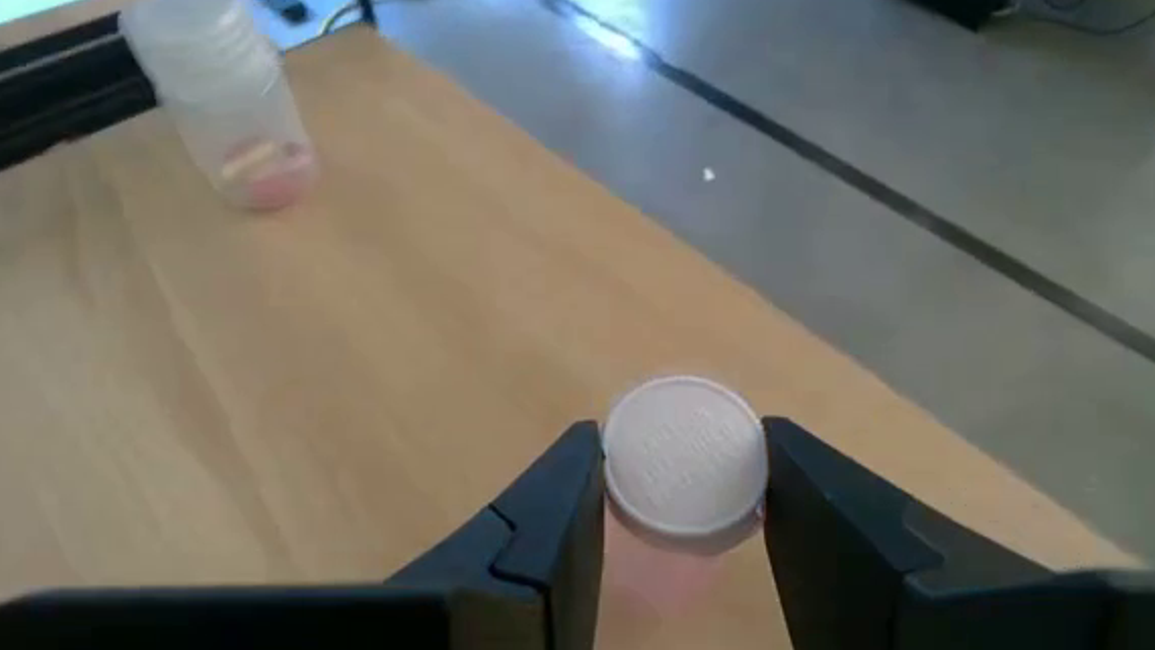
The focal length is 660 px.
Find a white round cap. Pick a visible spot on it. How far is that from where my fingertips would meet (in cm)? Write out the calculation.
Where the fingertips would meet: at (687, 450), depth ≈ 10.9 cm
White round cap: at (683, 444), depth ≈ 9.9 cm
Ahead = object depth - fingertip depth = 9.9 - 10.9 = -1.0 cm
Right of the fingertips ≈ -0.1 cm
Down from the fingertips ≈ -0.2 cm
Straight-line distance = √(ahead² + right² + down²) = √((-1.0)² + (-0.1)² + (-0.2)²) = 1.0 cm
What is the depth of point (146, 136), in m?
0.226
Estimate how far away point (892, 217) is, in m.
1.678
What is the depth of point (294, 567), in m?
0.150
